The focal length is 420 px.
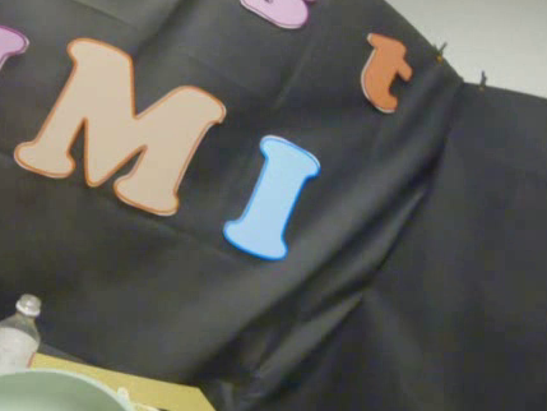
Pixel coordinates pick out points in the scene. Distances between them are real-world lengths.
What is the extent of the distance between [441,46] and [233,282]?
4.220 feet

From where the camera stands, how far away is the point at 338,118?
1059mm

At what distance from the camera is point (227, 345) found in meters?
0.908

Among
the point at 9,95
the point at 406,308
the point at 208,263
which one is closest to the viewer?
the point at 9,95

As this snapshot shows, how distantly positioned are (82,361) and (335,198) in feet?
2.485

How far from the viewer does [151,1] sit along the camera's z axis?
76.7 cm

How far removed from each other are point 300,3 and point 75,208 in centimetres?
80.3

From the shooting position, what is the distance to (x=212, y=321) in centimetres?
88.4

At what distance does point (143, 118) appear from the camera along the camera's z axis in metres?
0.790

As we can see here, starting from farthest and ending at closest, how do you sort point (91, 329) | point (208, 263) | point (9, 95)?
point (208, 263)
point (91, 329)
point (9, 95)

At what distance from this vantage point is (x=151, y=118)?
0.799m

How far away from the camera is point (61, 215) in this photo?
0.721 meters

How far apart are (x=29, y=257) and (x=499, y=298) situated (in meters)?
1.068

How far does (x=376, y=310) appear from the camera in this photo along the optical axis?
1.117m

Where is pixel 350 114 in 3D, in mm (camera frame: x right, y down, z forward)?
(211, -278, 1078)

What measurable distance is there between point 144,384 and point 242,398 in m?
0.335

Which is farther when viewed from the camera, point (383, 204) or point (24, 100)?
point (383, 204)

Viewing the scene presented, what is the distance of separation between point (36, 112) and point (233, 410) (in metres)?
0.919

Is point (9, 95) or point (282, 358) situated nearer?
point (9, 95)

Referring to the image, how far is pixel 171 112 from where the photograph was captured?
2.691 ft

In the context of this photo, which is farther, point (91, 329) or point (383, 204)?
point (383, 204)

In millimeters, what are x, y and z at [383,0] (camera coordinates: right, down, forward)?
(384, -737, 1125)

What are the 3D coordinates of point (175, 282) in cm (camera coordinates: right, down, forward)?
(-20.8, 18.8, 85.8)
